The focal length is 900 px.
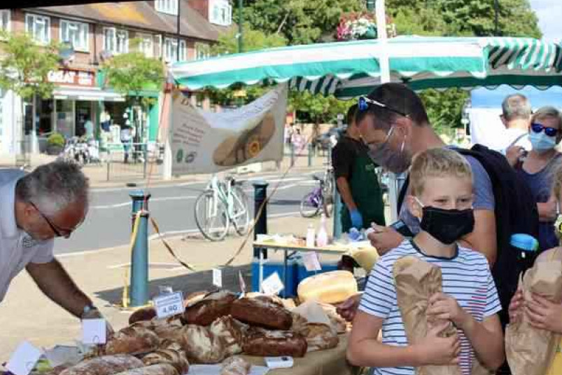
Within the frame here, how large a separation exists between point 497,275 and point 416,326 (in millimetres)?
1158

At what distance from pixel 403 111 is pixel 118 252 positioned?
1051cm

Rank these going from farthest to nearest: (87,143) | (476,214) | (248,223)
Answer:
(87,143)
(248,223)
(476,214)

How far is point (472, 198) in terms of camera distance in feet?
10.1

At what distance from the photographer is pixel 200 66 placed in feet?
31.5

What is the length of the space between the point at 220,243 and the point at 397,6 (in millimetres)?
53002

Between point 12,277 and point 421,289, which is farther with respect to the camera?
point 12,277

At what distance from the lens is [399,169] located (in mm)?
4026

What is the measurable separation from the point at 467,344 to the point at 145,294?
679 cm

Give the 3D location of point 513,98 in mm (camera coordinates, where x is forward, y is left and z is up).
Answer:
(7969, -2056, 787)

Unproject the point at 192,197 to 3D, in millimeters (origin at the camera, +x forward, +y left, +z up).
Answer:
(24927, 2425, -270)

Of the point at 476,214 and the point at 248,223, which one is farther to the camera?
the point at 248,223

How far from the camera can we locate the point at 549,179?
6122 mm

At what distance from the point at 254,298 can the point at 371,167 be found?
494cm

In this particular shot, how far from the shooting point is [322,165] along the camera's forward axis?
43576 millimetres

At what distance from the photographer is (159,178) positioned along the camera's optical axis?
32.7 m

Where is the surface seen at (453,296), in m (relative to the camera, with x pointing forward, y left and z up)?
(2.92, -0.56, -0.35)

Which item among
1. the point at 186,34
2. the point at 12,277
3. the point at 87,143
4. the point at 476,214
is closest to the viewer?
the point at 476,214

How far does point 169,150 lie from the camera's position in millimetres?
9585

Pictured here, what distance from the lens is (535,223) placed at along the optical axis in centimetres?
397

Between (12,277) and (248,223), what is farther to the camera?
(248,223)

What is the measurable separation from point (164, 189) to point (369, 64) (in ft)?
63.7

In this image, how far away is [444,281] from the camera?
2.93 meters
